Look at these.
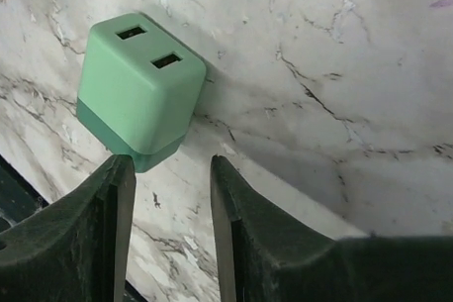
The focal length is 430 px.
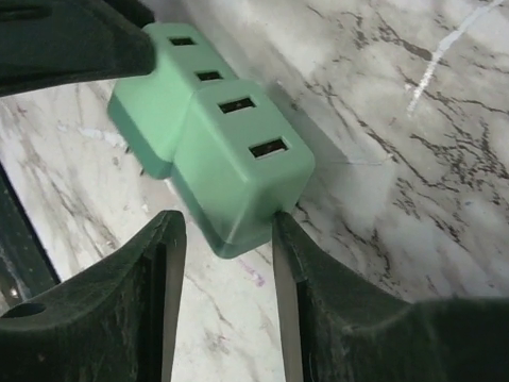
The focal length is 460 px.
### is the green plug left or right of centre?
left

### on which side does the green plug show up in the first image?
left

